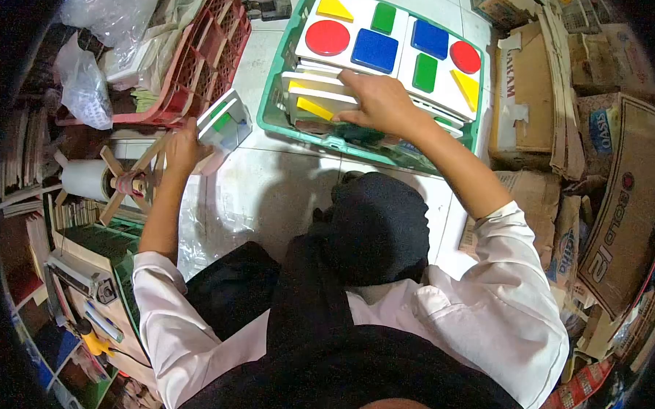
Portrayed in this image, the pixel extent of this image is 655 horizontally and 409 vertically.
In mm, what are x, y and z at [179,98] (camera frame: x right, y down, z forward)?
(-321, -230, 368)

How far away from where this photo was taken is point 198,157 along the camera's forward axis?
390mm

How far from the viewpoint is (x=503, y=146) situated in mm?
573

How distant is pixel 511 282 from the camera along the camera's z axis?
5.99 inches

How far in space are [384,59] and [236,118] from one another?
34.5 centimetres

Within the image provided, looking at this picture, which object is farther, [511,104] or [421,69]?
[511,104]

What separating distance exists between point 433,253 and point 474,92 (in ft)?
1.807

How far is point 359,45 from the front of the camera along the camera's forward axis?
0.348 metres

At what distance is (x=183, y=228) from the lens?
2.086 ft

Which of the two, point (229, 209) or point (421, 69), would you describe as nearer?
point (421, 69)

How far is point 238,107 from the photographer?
0.445 m

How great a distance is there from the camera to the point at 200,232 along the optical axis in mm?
647

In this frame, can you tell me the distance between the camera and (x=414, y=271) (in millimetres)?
267

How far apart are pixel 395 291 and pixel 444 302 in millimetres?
79

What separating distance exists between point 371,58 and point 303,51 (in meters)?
0.129

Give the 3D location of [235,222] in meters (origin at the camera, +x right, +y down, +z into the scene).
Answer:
(-0.283, 0.055, 0.647)

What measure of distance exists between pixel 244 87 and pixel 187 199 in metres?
0.392

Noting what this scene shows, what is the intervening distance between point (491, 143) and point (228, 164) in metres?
0.898

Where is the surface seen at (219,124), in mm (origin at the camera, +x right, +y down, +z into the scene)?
(-230, -168, 415)

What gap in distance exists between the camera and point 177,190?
1.069 feet
